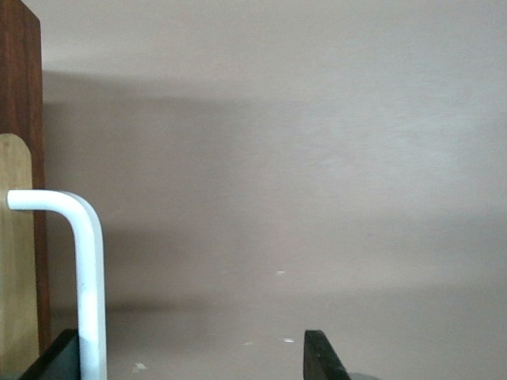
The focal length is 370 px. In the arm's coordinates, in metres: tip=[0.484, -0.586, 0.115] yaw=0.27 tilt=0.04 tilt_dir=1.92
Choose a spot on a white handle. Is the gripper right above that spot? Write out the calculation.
White handle: pixel (68, 204)
Going straight down, the gripper lands at: (206, 283)
Error right in the picture ≈ -0.044 m
Error up in the picture ≈ 0.066 m
Picture right, in the arm's axes = (cos(yaw), sin(yaw)) = (cos(0.27), sin(0.27)) = (0.964, 0.267)
Picture up, in the arm's axes = (-sin(yaw), cos(yaw)) = (-0.267, 0.964)
Move = error right * picture right + error up * picture up = -0.044 * (0.964, 0.267) + 0.066 * (-0.267, 0.964) = (-0.060, 0.052) m
Target = tip + move = (0.484, -0.586) + (-0.060, 0.052) = (0.424, -0.534) m
Length of the move = sqrt((-0.060)^2 + 0.052^2) = 0.079 m
Lined up (within 0.02 m)? 0.079 >= 0.02, so no
